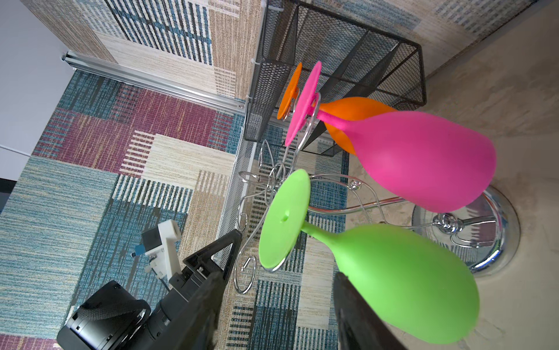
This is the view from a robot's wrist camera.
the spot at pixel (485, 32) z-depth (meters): 0.358
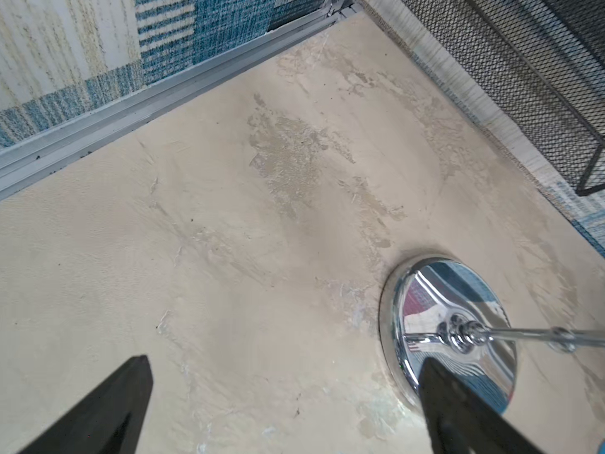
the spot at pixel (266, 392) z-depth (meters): 0.219
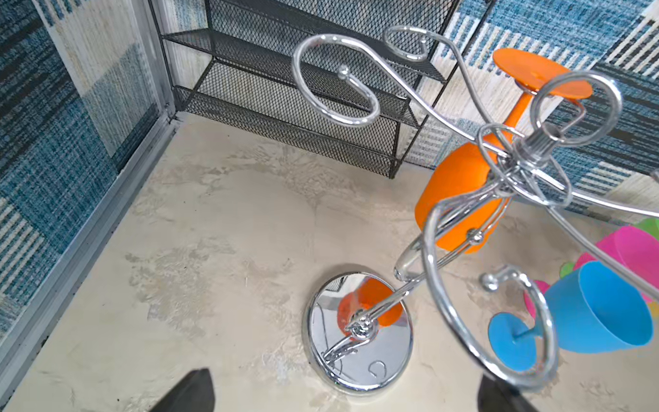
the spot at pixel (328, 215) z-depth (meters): 0.516
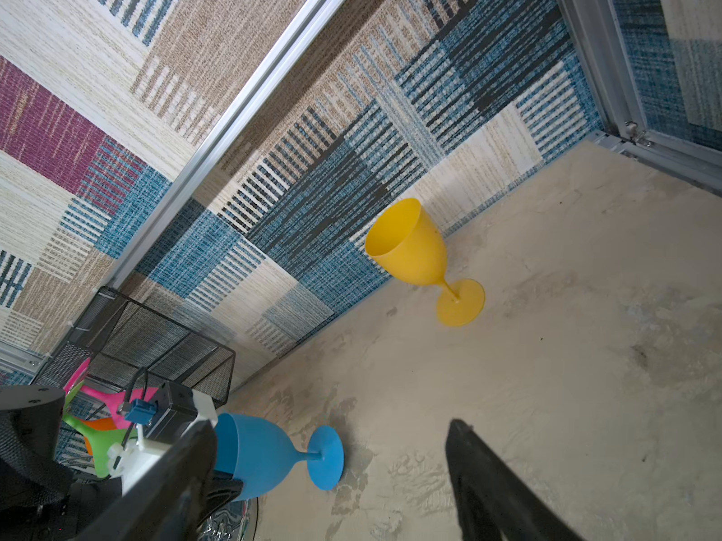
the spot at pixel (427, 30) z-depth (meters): 0.413
